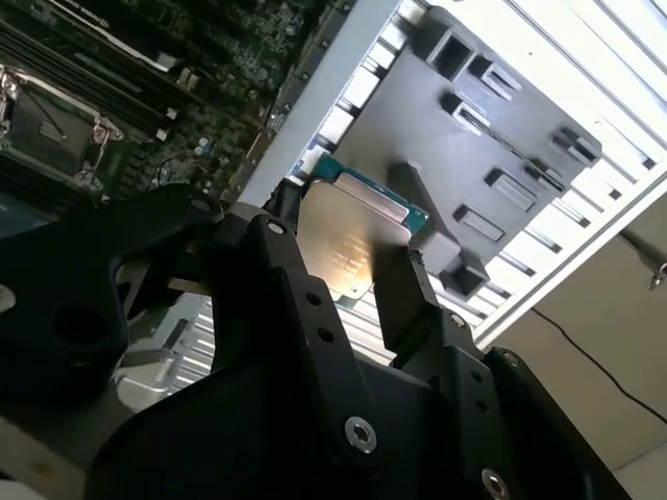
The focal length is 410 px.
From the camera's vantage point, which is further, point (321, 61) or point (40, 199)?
point (40, 199)

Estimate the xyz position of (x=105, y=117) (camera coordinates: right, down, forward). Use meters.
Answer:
(-0.192, -0.112, 0.346)

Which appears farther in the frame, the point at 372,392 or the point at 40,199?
the point at 40,199

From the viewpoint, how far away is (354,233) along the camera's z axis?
145mm

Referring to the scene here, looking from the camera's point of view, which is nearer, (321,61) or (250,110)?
(321,61)

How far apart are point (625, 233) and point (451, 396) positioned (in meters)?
0.738

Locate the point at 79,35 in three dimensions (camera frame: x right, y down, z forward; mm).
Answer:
(-195, -164, 314)

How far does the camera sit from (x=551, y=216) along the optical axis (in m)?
0.443

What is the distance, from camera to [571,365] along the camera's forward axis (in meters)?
1.815

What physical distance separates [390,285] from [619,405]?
8.004ft

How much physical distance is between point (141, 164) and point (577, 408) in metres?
2.324

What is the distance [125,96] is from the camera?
1.101 feet

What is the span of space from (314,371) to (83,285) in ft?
0.134

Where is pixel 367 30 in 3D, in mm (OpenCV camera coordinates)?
(16, -99, 185)

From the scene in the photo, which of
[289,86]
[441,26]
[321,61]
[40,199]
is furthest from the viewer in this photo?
[40,199]

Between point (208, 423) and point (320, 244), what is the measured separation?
0.297 feet

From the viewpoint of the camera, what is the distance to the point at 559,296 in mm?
1582

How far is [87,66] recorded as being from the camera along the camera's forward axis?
0.324 meters

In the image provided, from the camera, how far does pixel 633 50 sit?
0.358 metres

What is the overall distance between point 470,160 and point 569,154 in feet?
0.312

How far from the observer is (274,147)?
213 mm

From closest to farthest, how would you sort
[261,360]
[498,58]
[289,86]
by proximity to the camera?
[261,360] < [289,86] < [498,58]

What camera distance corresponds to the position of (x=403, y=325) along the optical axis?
13.0cm
